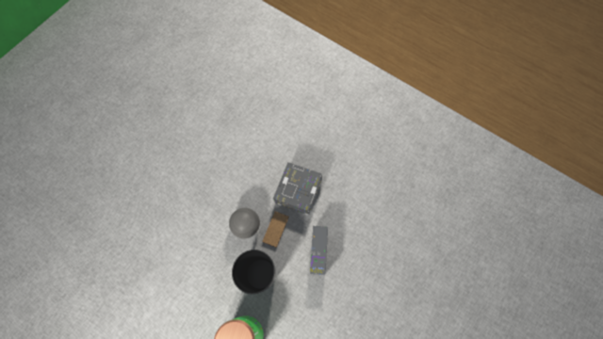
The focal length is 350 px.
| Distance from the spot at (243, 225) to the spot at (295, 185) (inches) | 5.5 in |
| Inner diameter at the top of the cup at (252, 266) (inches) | 3.0 in |
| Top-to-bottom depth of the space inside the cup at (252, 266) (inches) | 3.9 in |
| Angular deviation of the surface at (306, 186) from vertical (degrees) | 90° |
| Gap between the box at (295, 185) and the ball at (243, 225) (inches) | 1.8 in |
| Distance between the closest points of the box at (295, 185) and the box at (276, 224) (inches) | 0.7 in |
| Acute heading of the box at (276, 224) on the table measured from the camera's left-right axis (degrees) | 69° |
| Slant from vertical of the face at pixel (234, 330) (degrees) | 90° |
